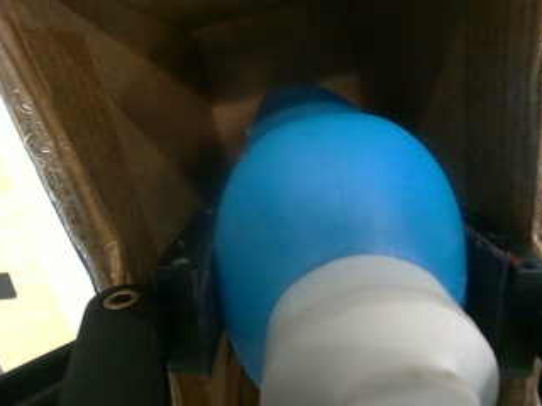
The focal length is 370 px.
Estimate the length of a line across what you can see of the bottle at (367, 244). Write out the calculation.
Actual span ≈ 5.5 cm
Opposite edges: (215, 246), (463, 243)
Apparent span = √((463 - 215)² + (246 - 243)²) = 248 px
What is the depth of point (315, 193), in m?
0.07
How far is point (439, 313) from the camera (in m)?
0.05
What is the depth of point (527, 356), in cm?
7.7
